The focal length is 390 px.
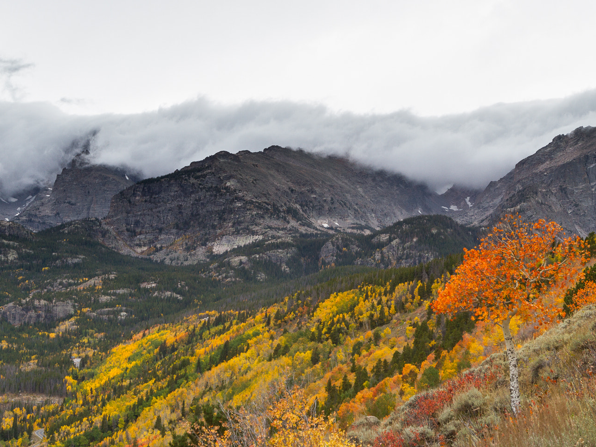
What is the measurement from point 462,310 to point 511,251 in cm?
293

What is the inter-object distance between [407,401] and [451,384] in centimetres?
357

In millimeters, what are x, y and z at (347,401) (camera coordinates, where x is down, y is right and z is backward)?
(25516, 7356, -54123)

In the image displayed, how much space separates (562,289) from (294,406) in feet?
83.0

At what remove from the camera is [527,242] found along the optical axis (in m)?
13.6

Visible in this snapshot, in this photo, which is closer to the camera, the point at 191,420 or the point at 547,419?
the point at 547,419

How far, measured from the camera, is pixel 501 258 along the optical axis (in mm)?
13912

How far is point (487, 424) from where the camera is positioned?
9.36 m

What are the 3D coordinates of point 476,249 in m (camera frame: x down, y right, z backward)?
(1.09, 7.28, -14.90)

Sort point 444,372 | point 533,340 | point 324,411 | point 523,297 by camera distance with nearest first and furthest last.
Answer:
point 523,297 → point 533,340 → point 444,372 → point 324,411

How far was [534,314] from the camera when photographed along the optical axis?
27.6 m

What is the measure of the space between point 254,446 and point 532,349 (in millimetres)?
12311

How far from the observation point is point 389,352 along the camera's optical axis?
241 feet

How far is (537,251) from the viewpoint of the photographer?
13.5m

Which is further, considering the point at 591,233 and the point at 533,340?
the point at 591,233

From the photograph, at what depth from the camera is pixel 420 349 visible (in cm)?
6083

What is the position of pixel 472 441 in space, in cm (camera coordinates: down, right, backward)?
(401, 321, -655)

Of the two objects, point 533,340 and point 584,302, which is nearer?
point 533,340

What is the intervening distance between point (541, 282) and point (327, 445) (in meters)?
9.87

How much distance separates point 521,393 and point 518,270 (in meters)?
4.38

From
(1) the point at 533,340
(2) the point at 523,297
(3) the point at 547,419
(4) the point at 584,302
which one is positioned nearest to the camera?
(3) the point at 547,419

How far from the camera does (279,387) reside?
56.8 ft

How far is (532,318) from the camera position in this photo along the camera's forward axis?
676 inches
